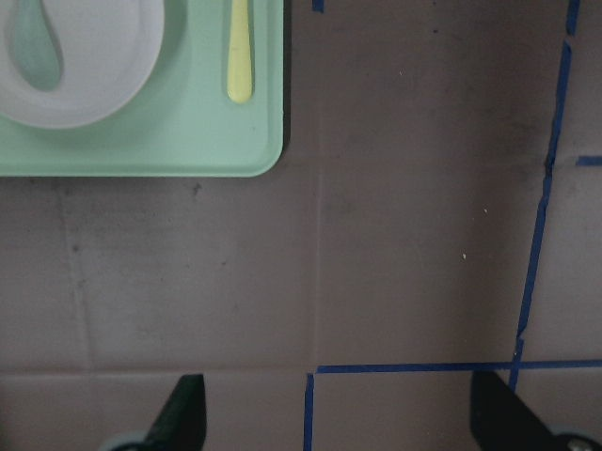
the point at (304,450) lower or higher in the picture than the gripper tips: lower
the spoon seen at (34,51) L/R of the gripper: left
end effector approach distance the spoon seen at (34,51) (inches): 9.5
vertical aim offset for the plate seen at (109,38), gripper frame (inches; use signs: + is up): 7.9
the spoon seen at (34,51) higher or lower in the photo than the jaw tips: higher
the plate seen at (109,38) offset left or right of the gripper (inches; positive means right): -7.3
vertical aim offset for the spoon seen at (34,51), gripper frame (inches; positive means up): 7.4
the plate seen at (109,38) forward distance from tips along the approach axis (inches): 9.6
